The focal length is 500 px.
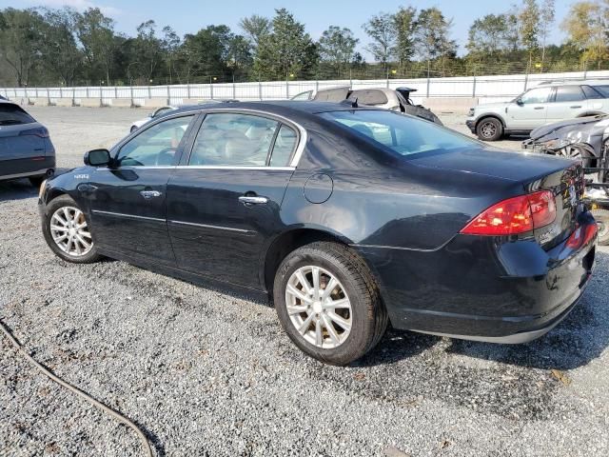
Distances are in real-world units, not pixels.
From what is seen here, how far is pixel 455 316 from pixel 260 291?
132 cm

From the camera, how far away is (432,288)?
8.60ft

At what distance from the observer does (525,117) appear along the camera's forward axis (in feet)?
46.4

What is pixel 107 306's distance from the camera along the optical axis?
13.0 feet

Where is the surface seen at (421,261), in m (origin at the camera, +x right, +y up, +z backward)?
(0.61, -0.17, -2.61)

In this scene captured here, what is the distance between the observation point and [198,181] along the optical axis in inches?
139

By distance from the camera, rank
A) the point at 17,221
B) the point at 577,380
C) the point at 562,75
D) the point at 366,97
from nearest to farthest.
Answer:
the point at 577,380 < the point at 17,221 < the point at 366,97 < the point at 562,75

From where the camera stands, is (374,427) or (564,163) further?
(564,163)

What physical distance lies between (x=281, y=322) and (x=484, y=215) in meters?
1.46

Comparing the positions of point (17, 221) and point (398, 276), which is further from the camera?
point (17, 221)

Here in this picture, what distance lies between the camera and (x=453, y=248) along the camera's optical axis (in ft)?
8.27

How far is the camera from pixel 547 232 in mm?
2635

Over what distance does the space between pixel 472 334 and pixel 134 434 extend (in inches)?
70.3

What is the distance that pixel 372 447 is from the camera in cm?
232

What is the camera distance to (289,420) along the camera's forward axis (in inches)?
100

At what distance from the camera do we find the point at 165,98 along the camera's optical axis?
1734 inches

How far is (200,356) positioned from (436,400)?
1469 millimetres

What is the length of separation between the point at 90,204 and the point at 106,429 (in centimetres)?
248

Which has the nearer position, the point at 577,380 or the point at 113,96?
the point at 577,380

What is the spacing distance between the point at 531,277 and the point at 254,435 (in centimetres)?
157

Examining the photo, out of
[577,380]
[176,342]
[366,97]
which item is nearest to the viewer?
[577,380]

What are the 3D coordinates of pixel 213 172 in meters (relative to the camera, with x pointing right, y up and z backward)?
(-0.64, 0.39, -3.49)

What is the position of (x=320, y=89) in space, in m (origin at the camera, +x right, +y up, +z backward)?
(0.39, 3.47, -12.51)
